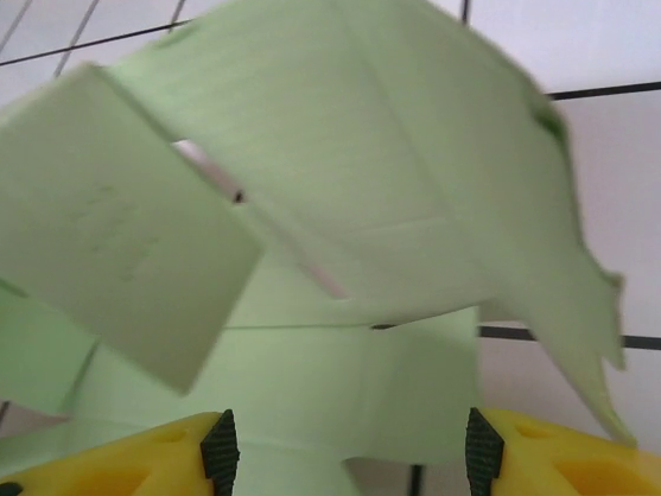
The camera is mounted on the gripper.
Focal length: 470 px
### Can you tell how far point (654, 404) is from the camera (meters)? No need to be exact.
The camera sees point (654, 404) at a depth of 0.13 m.

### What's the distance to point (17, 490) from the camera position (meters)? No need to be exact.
The depth of point (17, 490) is 0.06 m.

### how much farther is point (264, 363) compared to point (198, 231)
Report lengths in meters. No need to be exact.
Relative to the camera, point (264, 363) is deeper than point (198, 231) by 0.09 m.

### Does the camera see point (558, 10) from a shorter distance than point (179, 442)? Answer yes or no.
no

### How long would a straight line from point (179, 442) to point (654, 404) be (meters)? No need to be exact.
Point (179, 442) and point (654, 404) sit about 0.13 m from each other.

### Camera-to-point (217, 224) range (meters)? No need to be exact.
The camera is separated from point (217, 224) by 0.10 m.

